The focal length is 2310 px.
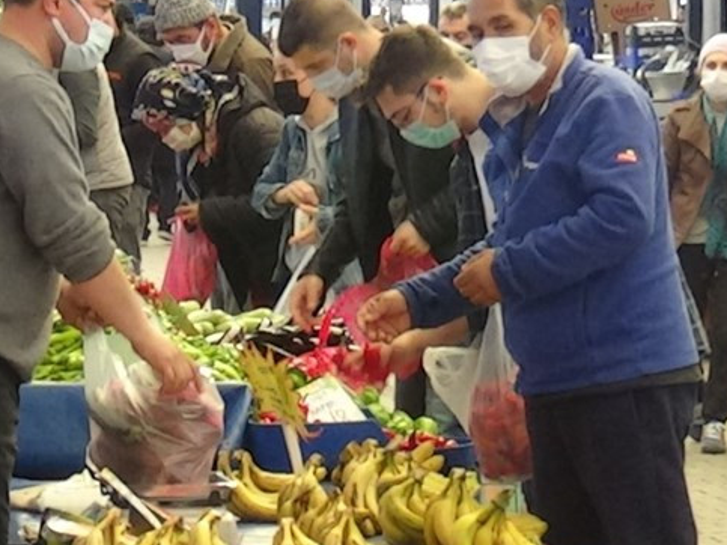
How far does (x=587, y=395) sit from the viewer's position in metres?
4.64

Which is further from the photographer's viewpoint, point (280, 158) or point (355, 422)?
point (280, 158)

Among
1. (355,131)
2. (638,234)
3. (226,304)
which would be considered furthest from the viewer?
(226,304)

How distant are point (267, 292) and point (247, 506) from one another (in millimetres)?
3366

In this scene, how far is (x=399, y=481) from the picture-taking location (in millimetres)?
4670

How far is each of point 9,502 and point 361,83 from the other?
2.20 m

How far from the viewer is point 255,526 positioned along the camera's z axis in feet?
15.8

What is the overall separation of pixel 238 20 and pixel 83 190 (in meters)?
4.77

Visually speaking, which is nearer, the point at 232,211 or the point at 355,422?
the point at 355,422

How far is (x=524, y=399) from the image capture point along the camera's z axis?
16.1 feet

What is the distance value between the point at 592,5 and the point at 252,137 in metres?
6.54

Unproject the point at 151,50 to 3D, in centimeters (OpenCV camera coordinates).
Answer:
(-96, -101, 1050)

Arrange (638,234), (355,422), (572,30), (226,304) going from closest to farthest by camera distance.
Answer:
(638,234), (355,422), (226,304), (572,30)

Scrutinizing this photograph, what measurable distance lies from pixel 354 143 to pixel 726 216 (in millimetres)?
3644

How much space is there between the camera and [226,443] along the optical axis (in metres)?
5.68

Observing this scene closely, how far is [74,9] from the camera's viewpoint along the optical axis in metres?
4.79

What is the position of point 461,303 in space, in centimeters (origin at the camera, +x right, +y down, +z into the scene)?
(21, 7, 501)

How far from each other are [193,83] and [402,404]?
1.60 metres

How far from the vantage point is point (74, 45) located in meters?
4.81

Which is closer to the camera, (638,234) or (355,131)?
(638,234)

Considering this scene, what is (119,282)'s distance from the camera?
4.65 metres

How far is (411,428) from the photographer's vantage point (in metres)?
5.86

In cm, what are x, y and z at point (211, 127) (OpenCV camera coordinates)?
(-53, -50, 802)
